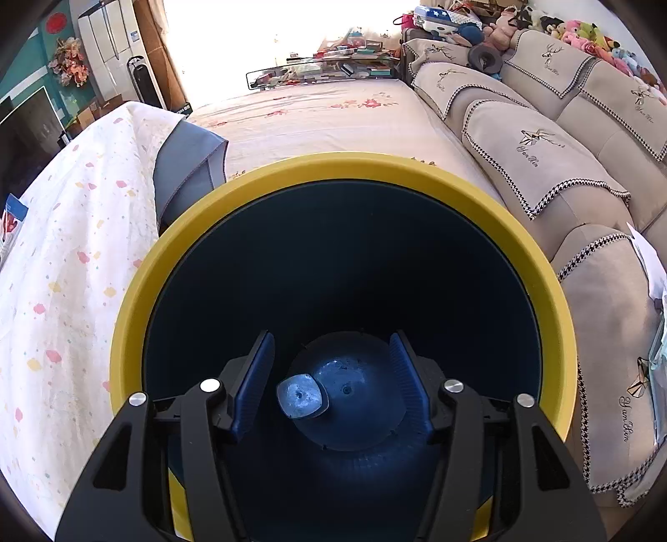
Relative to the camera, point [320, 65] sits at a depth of 160.1 cm.
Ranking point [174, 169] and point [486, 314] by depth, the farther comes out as point [174, 169].
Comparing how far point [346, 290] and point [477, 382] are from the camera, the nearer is point [477, 382].
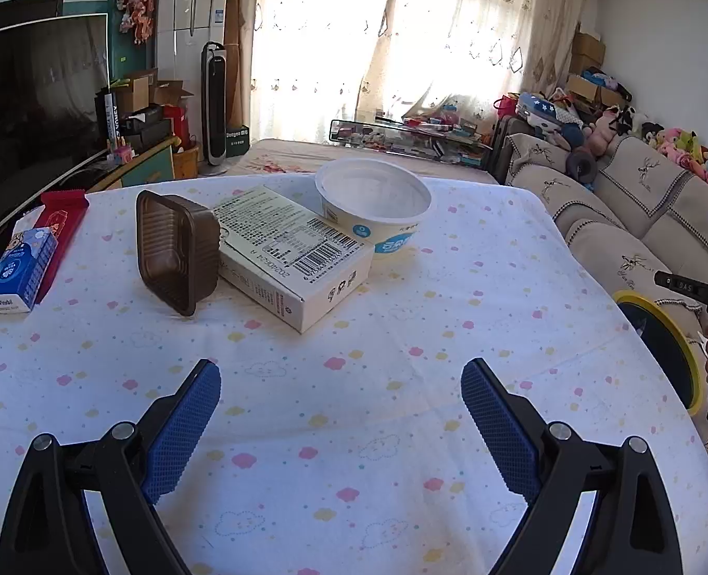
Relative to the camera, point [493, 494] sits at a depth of 12.2 cm.
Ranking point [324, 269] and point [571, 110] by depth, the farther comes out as point [571, 110].
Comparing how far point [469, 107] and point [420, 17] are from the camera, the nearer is point [420, 17].
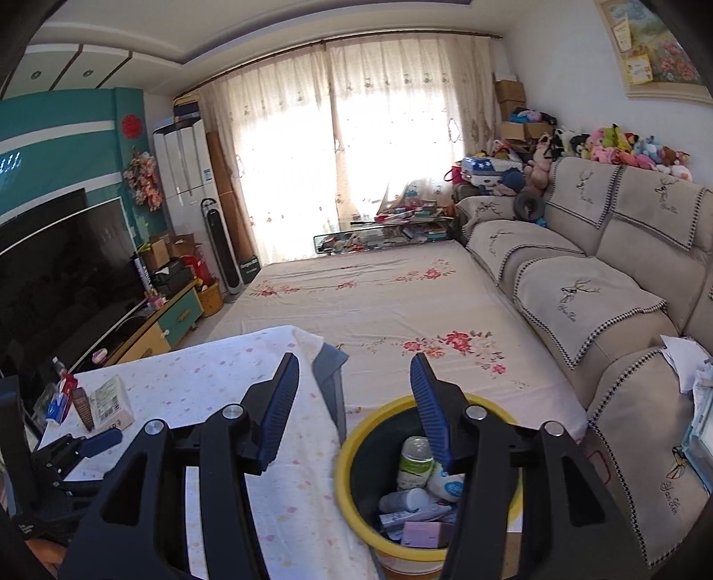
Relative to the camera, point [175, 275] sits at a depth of 182.2 cm.
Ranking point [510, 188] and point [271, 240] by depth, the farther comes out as point [271, 240].
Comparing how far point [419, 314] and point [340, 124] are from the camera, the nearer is point [419, 314].
